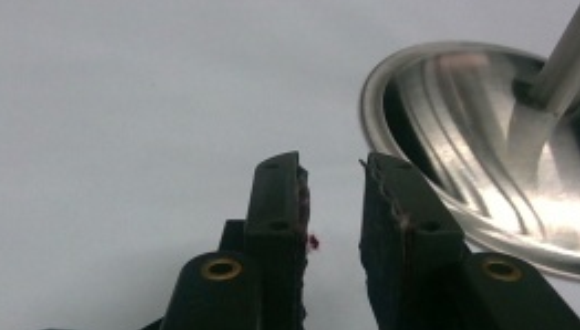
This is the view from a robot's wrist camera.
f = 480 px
[request] So how far away from us is point (355, 131) in this picture, in cm?
[reply] 19.2cm
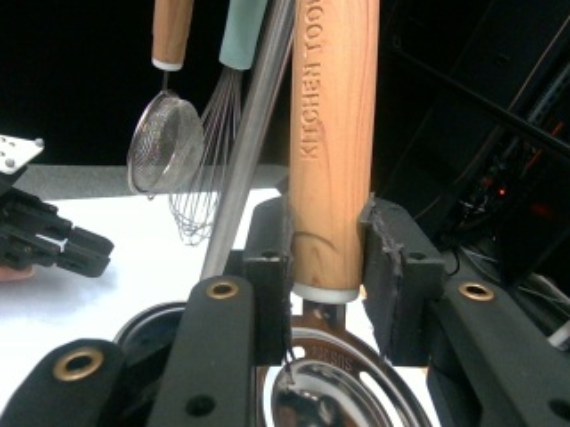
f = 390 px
[request] So how far away from us is point (512, 242) in this picture, in cm?
[reply] 168.8cm
